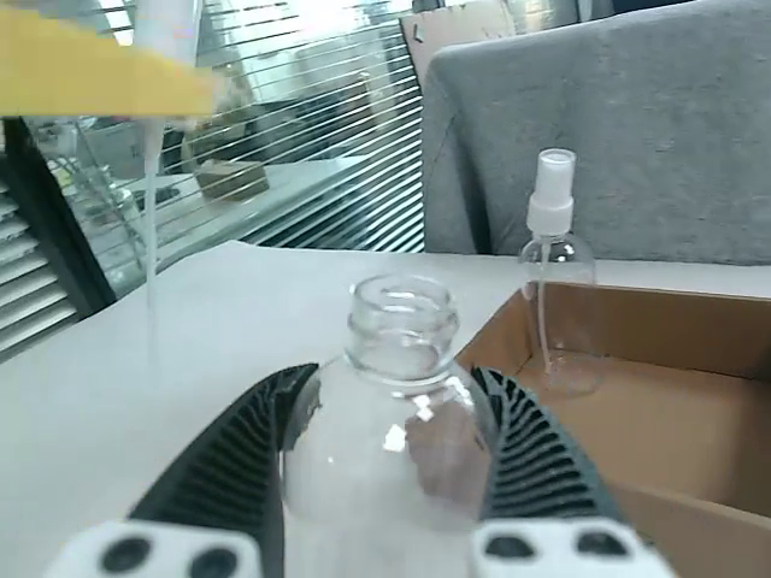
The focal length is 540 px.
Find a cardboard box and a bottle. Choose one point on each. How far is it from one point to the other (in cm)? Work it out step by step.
Cardboard box: pixel (672, 428), depth ≈ 28.3 cm
Bottle: pixel (392, 428), depth ≈ 10.1 cm
Gap in the image plane ≈ 15.2 cm
Depth gap = 28.3 − 10.1 = 18.2 cm
Total distance = √(gap in the image plane² + depth gap²) = √(15.2² + 18.2²) = 23.7 cm
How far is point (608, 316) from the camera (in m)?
0.331
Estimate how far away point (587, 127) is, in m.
0.453
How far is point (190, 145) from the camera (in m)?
0.865
